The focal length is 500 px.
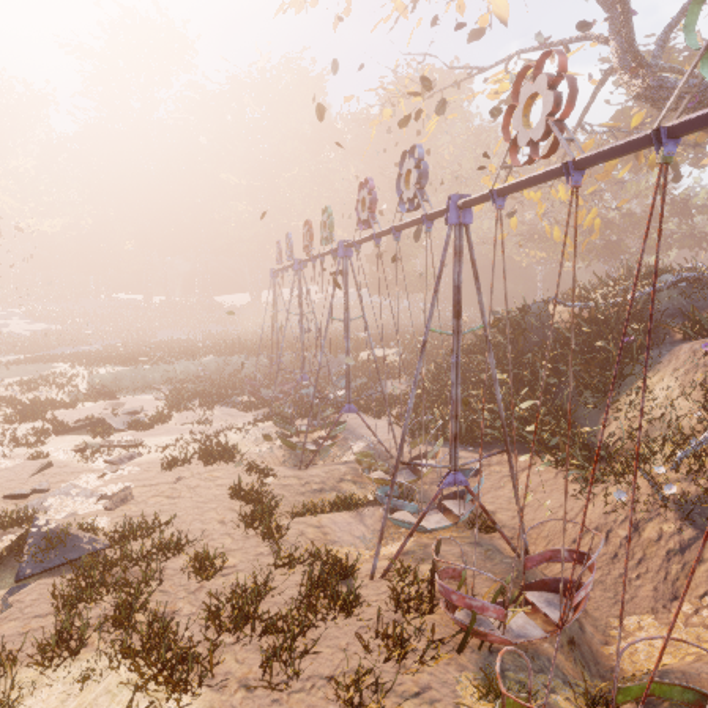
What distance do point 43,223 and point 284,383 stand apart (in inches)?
2526

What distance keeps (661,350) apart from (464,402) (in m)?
6.96

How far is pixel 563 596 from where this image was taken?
765cm

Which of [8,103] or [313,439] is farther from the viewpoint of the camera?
[8,103]

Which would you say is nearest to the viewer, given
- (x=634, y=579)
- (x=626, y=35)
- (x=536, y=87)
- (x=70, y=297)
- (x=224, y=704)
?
(x=224, y=704)

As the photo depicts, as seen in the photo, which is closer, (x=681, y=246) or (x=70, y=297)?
(x=681, y=246)

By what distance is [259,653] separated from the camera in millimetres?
6557

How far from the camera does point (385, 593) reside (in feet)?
26.1

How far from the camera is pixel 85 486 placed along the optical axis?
1280 cm

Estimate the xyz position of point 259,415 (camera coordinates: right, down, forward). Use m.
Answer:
(-4.19, 2.73, 21.44)

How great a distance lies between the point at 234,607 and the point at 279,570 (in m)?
1.46

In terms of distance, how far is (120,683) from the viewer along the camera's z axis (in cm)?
569

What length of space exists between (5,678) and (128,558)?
3.42 metres

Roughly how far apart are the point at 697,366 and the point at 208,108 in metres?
70.9

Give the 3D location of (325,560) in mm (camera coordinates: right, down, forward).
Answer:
(-558, 3909, 9133)

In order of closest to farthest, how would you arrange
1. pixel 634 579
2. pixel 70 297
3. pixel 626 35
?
pixel 634 579 → pixel 626 35 → pixel 70 297

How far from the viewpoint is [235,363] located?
32.5 metres

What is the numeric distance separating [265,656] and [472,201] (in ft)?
22.8

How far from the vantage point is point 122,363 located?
99.2ft

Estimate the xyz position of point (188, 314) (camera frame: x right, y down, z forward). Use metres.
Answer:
(-23.79, -5.38, 70.52)

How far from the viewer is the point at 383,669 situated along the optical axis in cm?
624

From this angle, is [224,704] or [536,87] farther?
[536,87]

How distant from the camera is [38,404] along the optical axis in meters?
21.9
